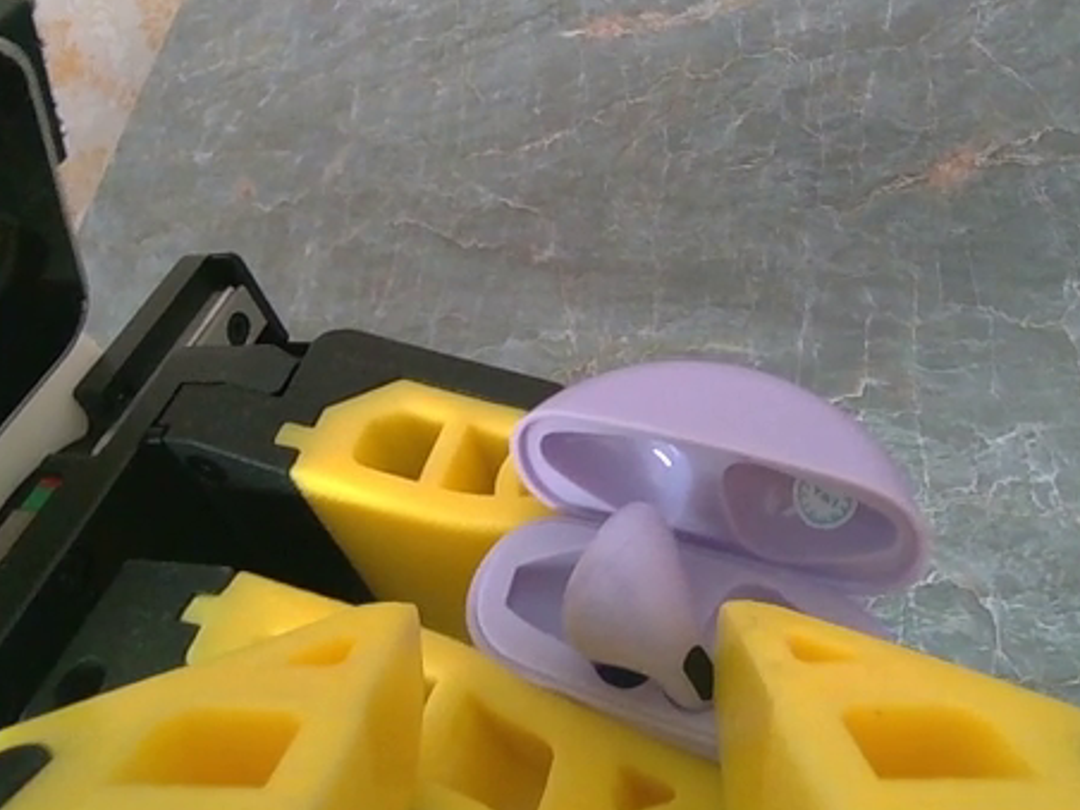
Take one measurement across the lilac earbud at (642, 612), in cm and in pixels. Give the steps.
True span ~ 1.3 cm
Edge pixels: (568, 634), (689, 599)
Span in pixels = sqrt((689 - 568)**2 + (634 - 599)**2) = 126 px
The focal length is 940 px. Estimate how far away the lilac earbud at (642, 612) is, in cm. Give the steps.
Distance from the camera = focal length * true span / span in pixels = 940 * 1.3 / 126 = 9.7 cm
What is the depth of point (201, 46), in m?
0.602
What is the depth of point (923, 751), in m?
0.071
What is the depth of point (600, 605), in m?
0.097
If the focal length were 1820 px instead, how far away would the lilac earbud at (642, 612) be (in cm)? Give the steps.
Distance from the camera = focal length * true span / span in pixels = 1820 * 1.3 / 126 = 18.8 cm
